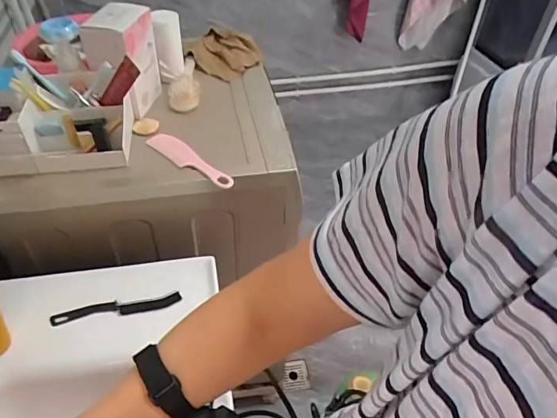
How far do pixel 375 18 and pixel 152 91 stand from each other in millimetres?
1299

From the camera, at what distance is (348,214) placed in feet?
0.948

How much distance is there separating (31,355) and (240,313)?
1.500 feet

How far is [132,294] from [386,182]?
1.835ft

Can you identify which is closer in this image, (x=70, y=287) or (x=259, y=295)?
(x=259, y=295)

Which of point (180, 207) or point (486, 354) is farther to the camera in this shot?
point (180, 207)

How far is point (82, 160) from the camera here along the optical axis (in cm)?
71.6

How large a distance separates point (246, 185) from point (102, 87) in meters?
0.318

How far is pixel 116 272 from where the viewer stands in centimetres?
73.7

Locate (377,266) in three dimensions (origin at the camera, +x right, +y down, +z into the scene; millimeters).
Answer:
(60, 35, 278)

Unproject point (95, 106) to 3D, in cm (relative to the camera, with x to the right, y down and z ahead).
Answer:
(-33.4, -18.8, 77.1)

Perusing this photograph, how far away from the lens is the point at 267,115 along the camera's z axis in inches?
43.20

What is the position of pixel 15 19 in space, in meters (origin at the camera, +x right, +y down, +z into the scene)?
(-0.745, -0.539, 1.172)

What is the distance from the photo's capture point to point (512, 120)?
204 mm

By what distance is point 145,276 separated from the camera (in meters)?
0.730

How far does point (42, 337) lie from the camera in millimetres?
657

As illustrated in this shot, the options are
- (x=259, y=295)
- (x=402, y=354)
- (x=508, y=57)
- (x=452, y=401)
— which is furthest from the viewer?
(x=508, y=57)

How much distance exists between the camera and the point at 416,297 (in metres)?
0.277

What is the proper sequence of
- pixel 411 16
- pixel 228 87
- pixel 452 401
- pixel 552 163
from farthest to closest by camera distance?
pixel 411 16 > pixel 228 87 > pixel 452 401 > pixel 552 163

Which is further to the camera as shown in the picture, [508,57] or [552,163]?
[508,57]

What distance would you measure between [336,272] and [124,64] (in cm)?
56.3

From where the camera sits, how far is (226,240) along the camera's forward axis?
0.847 meters

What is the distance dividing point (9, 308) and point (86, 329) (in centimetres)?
13.2
